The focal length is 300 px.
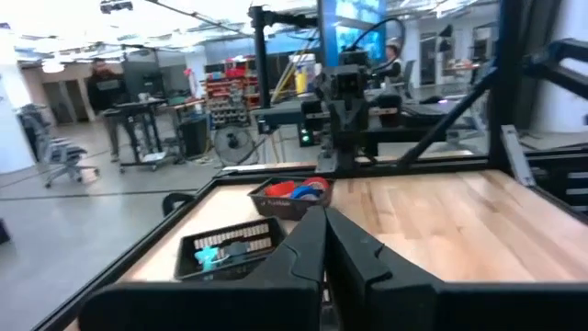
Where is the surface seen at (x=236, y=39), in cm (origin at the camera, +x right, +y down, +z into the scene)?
(-90.0, -194.3, 444.2)

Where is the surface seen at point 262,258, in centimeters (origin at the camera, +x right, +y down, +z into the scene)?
(-4.5, 11.7, 38.8)

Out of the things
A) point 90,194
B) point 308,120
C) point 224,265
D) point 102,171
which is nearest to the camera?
point 224,265

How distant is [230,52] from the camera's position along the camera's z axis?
4470 millimetres

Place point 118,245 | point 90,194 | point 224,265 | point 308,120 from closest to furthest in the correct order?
point 224,265 → point 308,120 → point 118,245 → point 90,194

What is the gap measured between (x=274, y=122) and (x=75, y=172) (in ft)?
13.275

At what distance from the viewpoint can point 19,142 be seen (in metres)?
4.314

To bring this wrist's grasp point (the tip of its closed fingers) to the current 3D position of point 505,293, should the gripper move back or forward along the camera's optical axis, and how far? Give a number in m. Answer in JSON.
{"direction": "back", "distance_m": 0.075}

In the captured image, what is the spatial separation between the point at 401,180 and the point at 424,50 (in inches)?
153.79

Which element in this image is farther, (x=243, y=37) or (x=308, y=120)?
(x=243, y=37)

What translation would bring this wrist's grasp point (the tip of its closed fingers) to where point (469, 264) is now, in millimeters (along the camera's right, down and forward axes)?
(237, 118, 313)

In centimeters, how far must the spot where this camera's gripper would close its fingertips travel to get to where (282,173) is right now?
76.6

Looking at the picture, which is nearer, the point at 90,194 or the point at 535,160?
the point at 535,160

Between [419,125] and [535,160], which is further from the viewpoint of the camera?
[419,125]

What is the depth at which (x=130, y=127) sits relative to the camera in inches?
165.33

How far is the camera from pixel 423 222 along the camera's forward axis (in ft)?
1.782

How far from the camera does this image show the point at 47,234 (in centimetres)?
249.8

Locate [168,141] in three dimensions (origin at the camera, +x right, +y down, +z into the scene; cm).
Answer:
(-188.5, -40.8, 436.8)

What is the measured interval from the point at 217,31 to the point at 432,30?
3.014 meters

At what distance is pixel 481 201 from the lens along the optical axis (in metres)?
0.587

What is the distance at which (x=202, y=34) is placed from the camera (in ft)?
14.513

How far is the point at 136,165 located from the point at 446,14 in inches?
180.60

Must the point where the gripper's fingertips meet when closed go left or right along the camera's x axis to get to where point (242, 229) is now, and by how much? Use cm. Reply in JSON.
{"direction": "left", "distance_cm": 10.0}

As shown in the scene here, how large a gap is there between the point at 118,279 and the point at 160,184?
10.299 feet

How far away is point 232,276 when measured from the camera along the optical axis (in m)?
0.392

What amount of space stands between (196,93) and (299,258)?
15.721ft

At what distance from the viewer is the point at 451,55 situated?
12.957 feet
